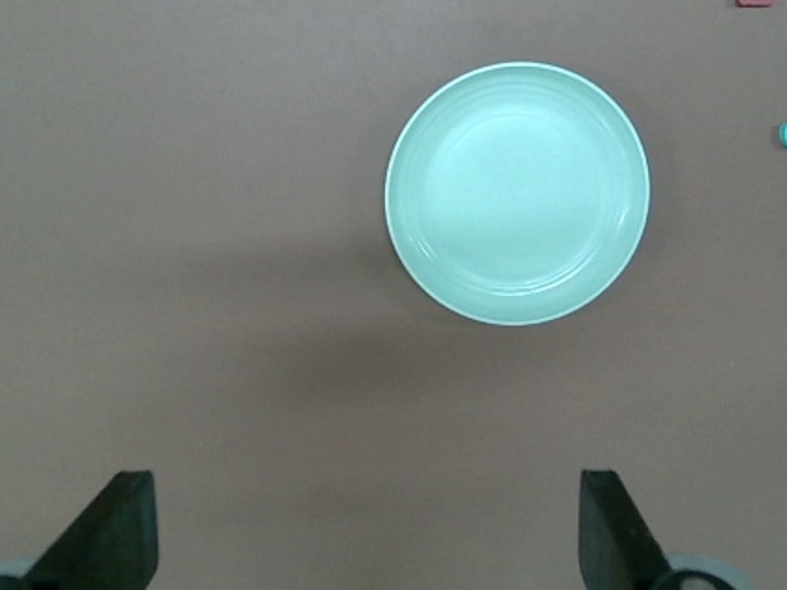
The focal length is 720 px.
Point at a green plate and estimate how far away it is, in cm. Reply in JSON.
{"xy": [517, 189], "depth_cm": 55.2}
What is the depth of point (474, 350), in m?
0.578
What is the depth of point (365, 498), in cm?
59.6
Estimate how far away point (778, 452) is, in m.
0.600
